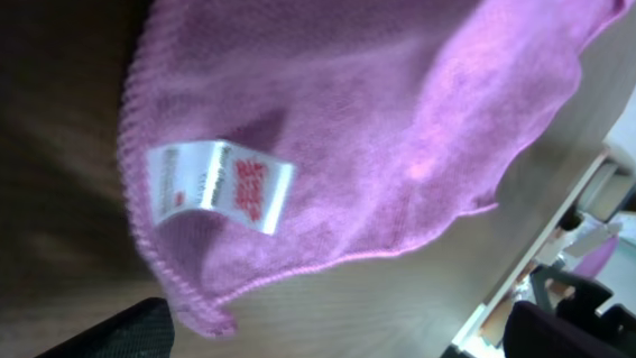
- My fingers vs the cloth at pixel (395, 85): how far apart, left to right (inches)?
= right 0.9
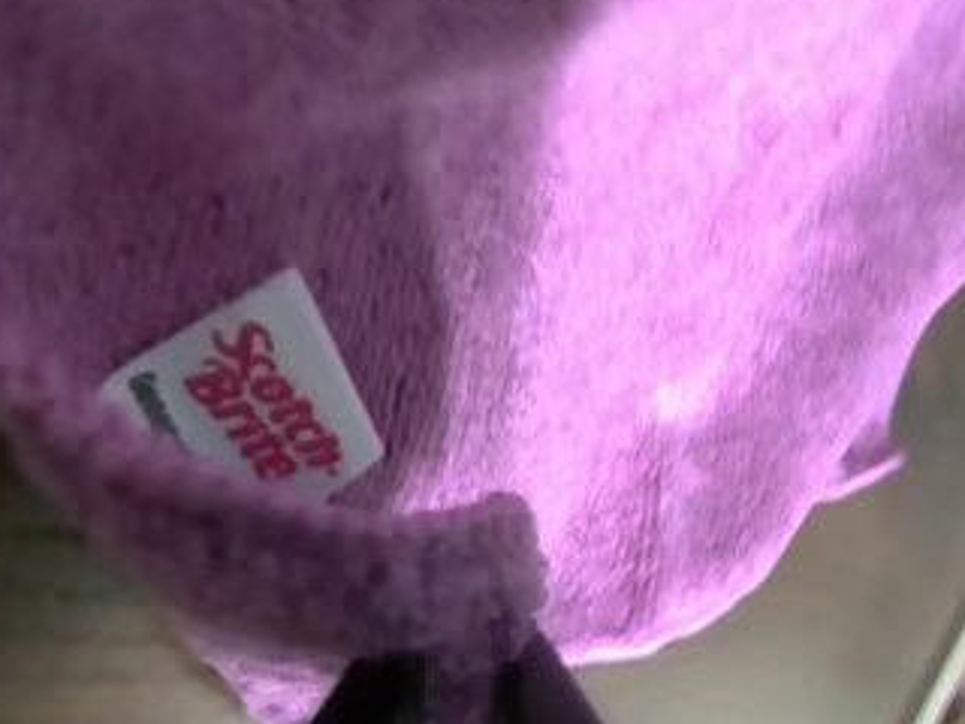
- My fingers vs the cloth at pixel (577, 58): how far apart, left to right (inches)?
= right 0.6
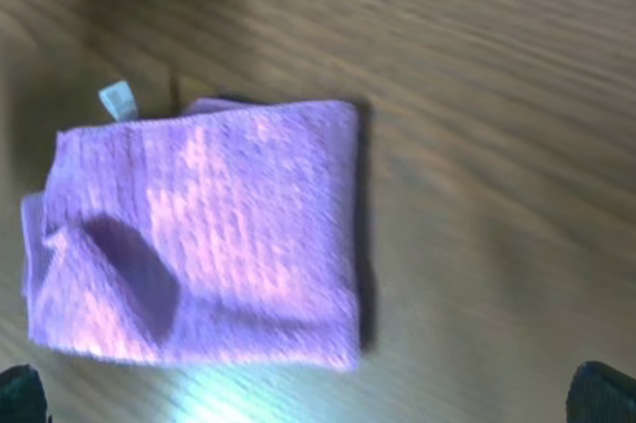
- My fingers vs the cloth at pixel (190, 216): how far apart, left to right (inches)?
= left 2.0
